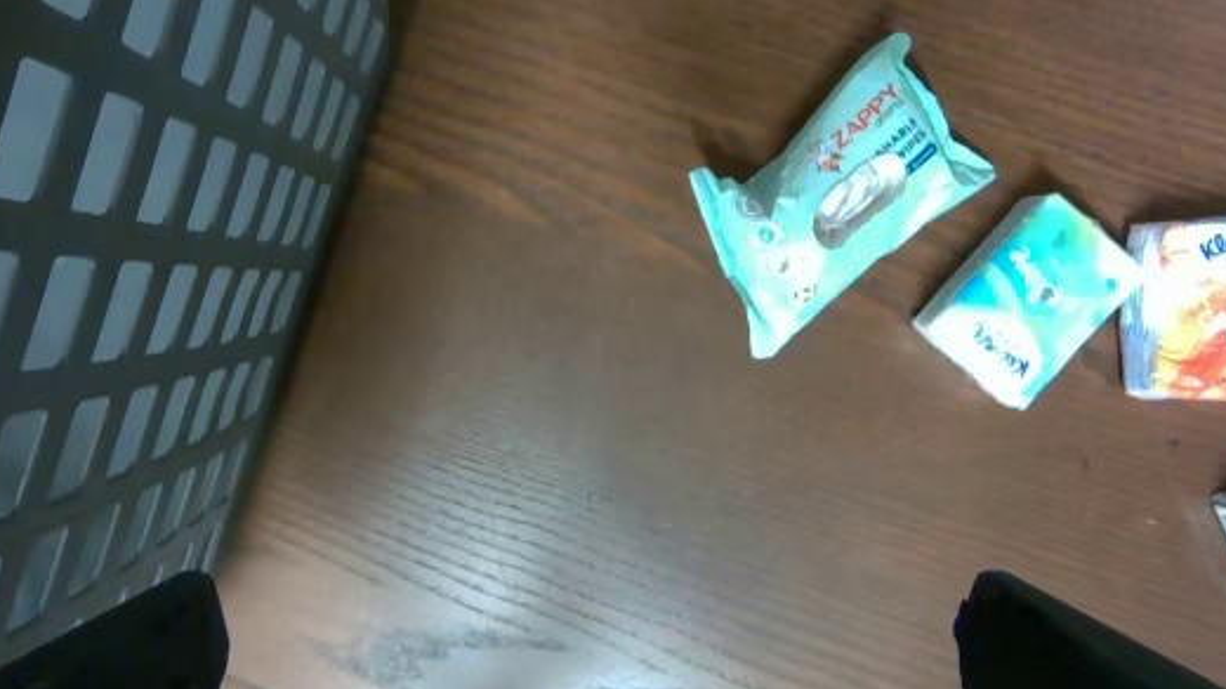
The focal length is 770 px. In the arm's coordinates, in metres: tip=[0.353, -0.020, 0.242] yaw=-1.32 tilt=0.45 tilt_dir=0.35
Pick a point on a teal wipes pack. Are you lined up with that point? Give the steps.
Teal wipes pack: pixel (873, 171)
Spot straight below the gripper: (607, 416)
Error right in the picture ~ 0.102 m
Error up in the picture ~ 0.101 m
Picture right, in the arm's axes = (cos(yaw), sin(yaw)) = (cos(-1.32), sin(-1.32)) = (0.248, -0.969)
Picture up, in the arm's axes = (-sin(yaw), cos(yaw)) = (0.969, 0.248)
Move = error right * picture right + error up * picture up = 0.102 * (0.248, -0.969) + 0.101 * (0.969, 0.248) = (0.123, -0.074) m
Goal = tip + move = (0.353, -0.020) + (0.123, -0.074) = (0.476, -0.094) m
Length of the move = sqrt(0.123**2 + (-0.074)**2) = 0.144 m
Lined up (within 0.02 m)? 0.144 >= 0.02, so no
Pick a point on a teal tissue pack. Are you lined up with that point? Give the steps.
Teal tissue pack: pixel (1026, 300)
Spot straight below the gripper: (607, 416)
Error right in the picture ~ 0.165 m
Error up in the picture ~ 0.052 m
Picture right, in the arm's axes = (cos(yaw), sin(yaw)) = (cos(-1.32), sin(-1.32)) = (0.248, -0.969)
Picture up, in the arm's axes = (-sin(yaw), cos(yaw)) = (0.969, 0.248)
Move = error right * picture right + error up * picture up = 0.165 * (0.248, -0.969) + 0.052 * (0.969, 0.248) = (0.091, -0.147) m
Goal = tip + move = (0.353, -0.020) + (0.091, -0.147) = (0.444, -0.167) m
Length of the move = sqrt(0.091**2 + (-0.147)**2) = 0.173 m
Lined up (within 0.02 m)? 0.173 >= 0.02, so no
